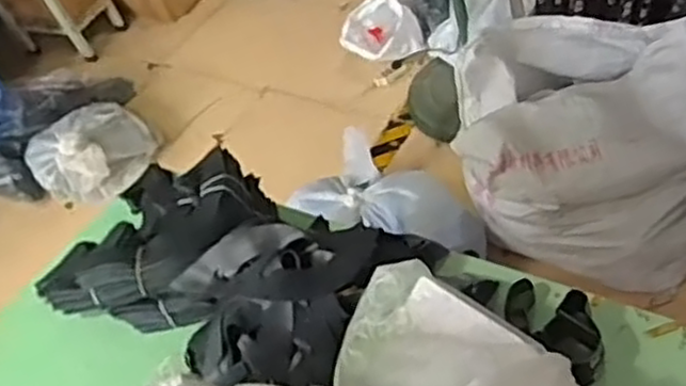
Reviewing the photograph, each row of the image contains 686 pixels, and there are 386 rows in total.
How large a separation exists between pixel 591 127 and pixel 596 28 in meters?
0.235

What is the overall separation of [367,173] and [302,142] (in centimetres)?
51.0

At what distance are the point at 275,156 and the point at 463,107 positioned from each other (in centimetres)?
85.2

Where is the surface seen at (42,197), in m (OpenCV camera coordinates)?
(-0.886, 0.015, 2.636)

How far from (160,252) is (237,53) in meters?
1.936

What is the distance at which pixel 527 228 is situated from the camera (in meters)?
1.742

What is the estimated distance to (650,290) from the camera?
1704 millimetres

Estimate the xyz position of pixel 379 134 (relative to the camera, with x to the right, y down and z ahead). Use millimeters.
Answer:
(127, -185, 2424)

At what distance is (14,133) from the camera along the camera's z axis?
9.142 feet

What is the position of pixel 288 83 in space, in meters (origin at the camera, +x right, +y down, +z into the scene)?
(-0.164, -0.376, 2.704)

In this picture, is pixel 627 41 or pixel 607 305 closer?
pixel 607 305

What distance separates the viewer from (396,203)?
183.5 cm

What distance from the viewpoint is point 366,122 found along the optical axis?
245.3 centimetres

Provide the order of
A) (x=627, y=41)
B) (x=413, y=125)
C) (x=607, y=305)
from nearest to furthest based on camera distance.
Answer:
(x=607, y=305), (x=627, y=41), (x=413, y=125)

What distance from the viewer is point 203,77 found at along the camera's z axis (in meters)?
2.882

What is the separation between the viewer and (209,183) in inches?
44.26

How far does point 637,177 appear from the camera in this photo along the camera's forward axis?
160.0 cm

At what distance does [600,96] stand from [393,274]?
957 mm

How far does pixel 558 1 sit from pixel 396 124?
73.1cm

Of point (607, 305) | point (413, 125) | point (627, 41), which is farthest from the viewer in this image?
point (413, 125)

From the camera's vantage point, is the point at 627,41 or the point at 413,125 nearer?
the point at 627,41

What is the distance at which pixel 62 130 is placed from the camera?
251.4 cm
